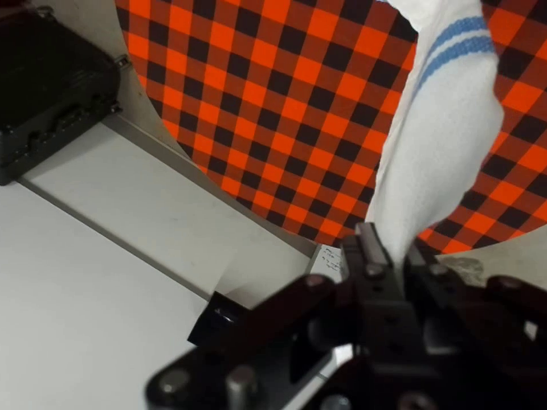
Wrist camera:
- Compared with the towel @ [438, 126], is the surface at [93, 152] farther from the camera?
- yes
- Of the surface at [304, 183] and the surface at [94, 222], is the latter farther from the camera?
- yes
- Estimate the distance from the camera to the surface at [6, 296]. [mm]
- 1355 millimeters
- Between the surface at [129, 173] and the surface at [280, 67], which is further from where the shot was taken?
- the surface at [129, 173]
- what depth is the surface at [251, 114] at
[mm]
- 818 millimeters
